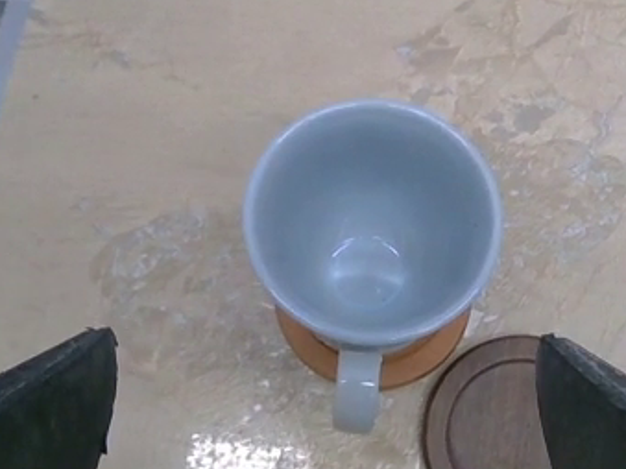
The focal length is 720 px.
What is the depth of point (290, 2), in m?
0.394
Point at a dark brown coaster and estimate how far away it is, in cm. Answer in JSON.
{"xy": [486, 453], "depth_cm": 30.4}
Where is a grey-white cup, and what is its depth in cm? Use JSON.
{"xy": [372, 213], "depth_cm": 27.5}
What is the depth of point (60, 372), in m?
0.119
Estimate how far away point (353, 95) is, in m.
0.373
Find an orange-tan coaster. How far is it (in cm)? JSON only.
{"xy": [409, 370], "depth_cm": 31.5}
